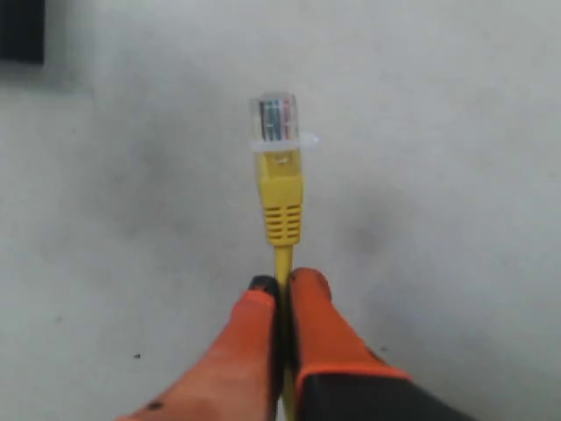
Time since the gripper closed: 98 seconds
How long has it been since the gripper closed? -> It has been 98 seconds since the gripper closed.
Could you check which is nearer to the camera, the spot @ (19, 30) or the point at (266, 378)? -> The point at (266, 378).
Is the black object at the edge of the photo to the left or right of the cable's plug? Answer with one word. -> Left
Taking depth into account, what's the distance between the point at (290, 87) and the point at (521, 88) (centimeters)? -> 8.6 cm.
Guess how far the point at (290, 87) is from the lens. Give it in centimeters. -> 17.1 cm.
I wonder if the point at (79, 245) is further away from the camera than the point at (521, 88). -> Yep.
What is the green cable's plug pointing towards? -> The cable is yellow, not green, and its plug points towards the top of the photo.
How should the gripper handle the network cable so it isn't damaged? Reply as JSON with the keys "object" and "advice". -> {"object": "network cable", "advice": "Hold it gently but firmly, avoid bending it sharply, and don't press on the clear plastic plug."}
